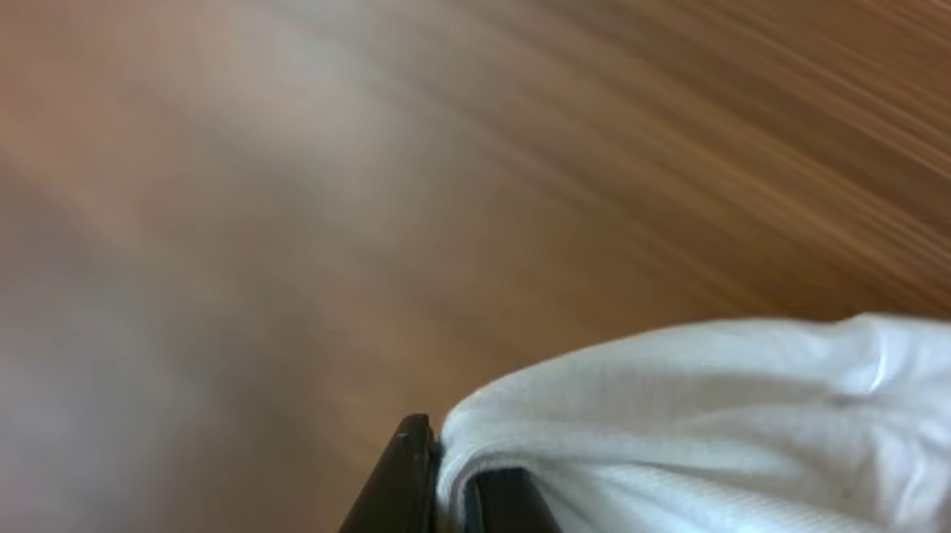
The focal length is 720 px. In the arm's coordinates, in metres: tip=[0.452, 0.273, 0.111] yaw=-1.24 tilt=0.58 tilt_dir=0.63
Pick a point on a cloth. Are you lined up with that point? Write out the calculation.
Cloth: at (874, 450)
Where the gripper would land: (540, 352)
Error right in the picture: about 0.086 m
Error up in the picture: about -0.021 m
Picture right, in the arm's axes = (cos(yaw), sin(yaw)) = (cos(-1.24), sin(-1.24)) = (0.325, -0.946)
Picture up, in the arm's axes = (-sin(yaw), cos(yaw)) = (0.946, 0.325)
Move = error right * picture right + error up * picture up = 0.086 * (0.325, -0.946) + (-0.021) * (0.946, 0.325) = (0.008, -0.088) m
Goal = tip + move = (0.452, 0.273) + (0.008, -0.088) = (0.460, 0.185) m
Distance to move = sqrt(0.008^2 + (-0.088)^2) = 0.088 m
Lined up (within 0.02 m)? 0.088 >= 0.02, so no
